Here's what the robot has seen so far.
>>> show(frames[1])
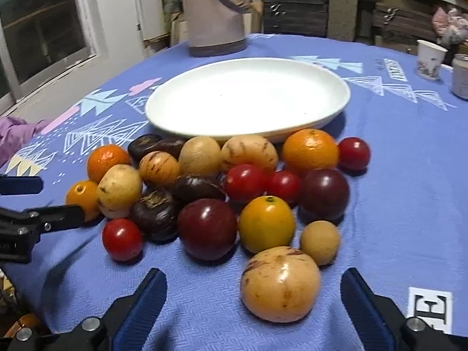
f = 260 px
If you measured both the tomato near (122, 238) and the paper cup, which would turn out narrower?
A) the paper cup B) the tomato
B) the tomato
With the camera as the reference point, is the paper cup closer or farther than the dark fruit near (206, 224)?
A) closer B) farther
B) farther
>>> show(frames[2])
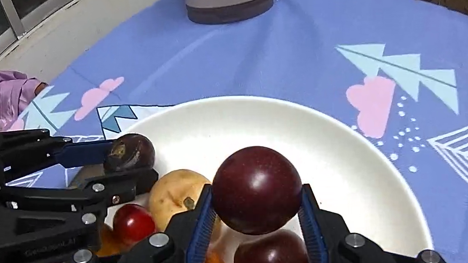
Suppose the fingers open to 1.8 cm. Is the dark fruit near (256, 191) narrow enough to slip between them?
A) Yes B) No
B) No
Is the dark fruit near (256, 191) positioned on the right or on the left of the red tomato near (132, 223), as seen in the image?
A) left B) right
B) right
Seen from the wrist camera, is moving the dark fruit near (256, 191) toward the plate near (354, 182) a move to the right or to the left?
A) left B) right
B) right
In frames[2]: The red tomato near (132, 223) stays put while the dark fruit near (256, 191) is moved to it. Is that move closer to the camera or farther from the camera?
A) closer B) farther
B) farther
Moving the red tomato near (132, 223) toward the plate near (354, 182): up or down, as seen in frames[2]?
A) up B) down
A) up
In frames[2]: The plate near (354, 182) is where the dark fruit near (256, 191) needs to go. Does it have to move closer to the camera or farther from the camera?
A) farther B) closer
A) farther
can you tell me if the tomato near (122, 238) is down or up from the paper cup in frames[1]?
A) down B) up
A) down
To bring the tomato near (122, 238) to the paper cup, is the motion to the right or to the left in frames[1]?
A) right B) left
A) right
